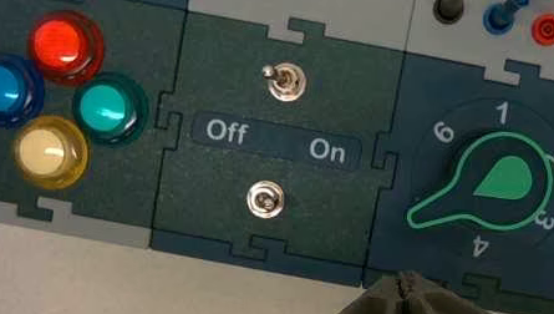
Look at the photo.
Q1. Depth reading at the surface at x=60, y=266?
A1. 35.5 cm.

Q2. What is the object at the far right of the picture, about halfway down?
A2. It is a rotary dial with a green pointer knob and numbers around it.

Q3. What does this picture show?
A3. It shows a close-up of a panel of interlocking tiles fitted with colored buttons, metal switches, a dial and some plugs or sockets, with the dark tip of a gripper at the bottom edge.

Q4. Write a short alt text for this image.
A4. Tilted view of a control panel made of puzzle-like tiles, with various controls and a gripper tip below.

